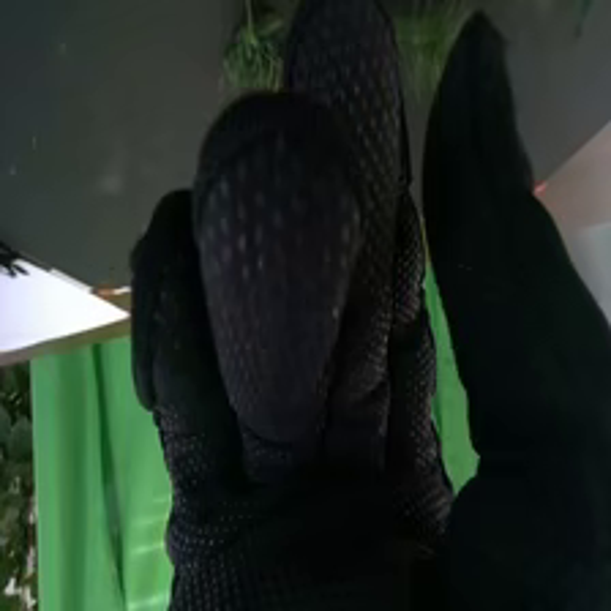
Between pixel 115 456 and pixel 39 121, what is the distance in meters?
1.340

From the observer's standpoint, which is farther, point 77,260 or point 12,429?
point 12,429

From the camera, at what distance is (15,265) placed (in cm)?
21.5

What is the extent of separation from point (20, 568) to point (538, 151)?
3397 millimetres

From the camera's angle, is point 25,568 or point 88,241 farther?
point 25,568

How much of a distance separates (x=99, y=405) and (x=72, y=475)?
17.3 centimetres

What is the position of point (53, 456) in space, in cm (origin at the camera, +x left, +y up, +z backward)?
(98.7, -33.3, -118.0)

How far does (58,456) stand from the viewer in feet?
3.882

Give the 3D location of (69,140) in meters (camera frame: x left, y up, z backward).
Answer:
(0.114, 0.044, -0.145)

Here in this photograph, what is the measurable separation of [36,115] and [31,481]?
3.073 metres

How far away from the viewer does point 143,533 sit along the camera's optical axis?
120.0 centimetres

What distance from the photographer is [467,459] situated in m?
1.108

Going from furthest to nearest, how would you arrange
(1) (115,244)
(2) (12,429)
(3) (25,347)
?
1. (2) (12,429)
2. (3) (25,347)
3. (1) (115,244)

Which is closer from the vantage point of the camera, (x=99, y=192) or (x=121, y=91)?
(x=121, y=91)

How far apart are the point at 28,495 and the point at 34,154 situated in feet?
10.162

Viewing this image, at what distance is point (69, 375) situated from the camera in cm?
121.6

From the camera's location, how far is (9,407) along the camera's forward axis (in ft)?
7.468

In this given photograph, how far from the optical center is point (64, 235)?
0.201 metres

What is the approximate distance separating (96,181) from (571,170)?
1.221 feet

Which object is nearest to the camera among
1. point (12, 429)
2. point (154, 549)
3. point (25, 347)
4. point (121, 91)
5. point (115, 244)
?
point (121, 91)

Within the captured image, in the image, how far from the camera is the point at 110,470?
4.013 feet

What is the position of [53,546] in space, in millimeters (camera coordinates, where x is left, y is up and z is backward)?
(967, -518, -1157)

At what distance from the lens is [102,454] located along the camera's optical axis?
48.13 inches
